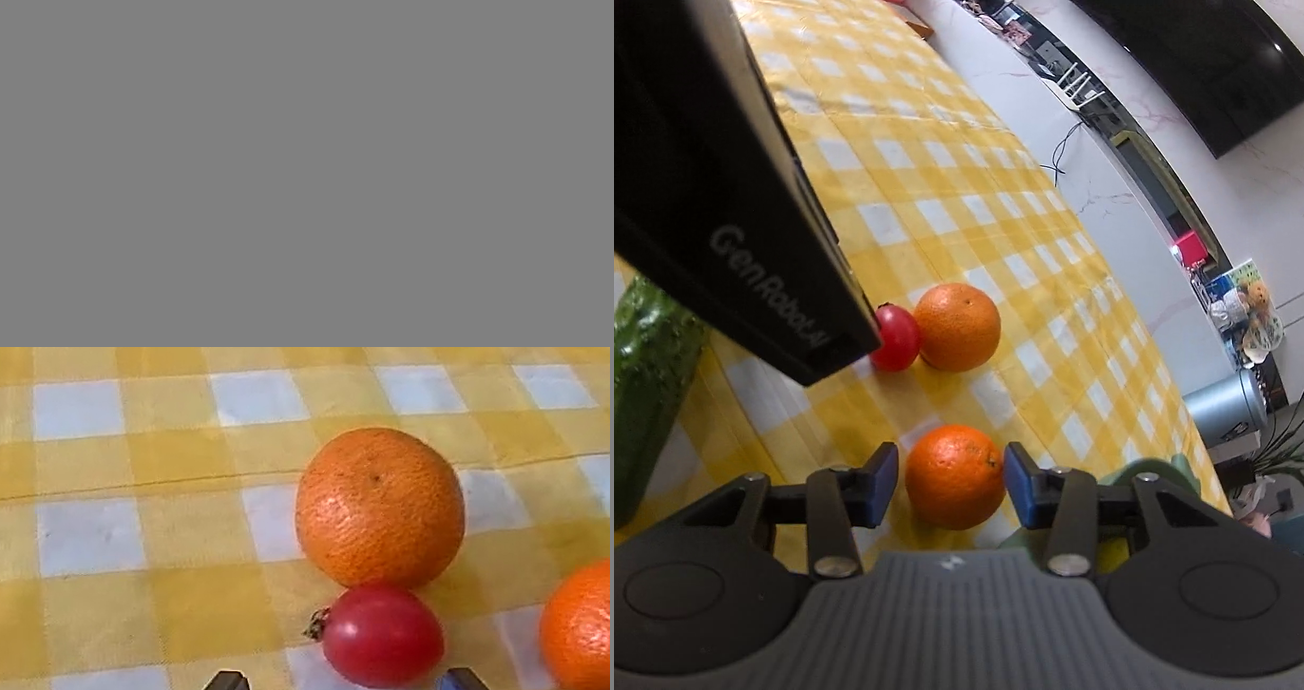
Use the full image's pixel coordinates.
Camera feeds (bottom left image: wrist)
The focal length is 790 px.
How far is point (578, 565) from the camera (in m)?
0.253
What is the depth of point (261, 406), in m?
0.272
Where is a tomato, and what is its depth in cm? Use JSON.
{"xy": [378, 634], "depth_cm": 19.4}
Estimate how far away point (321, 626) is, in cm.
20.0
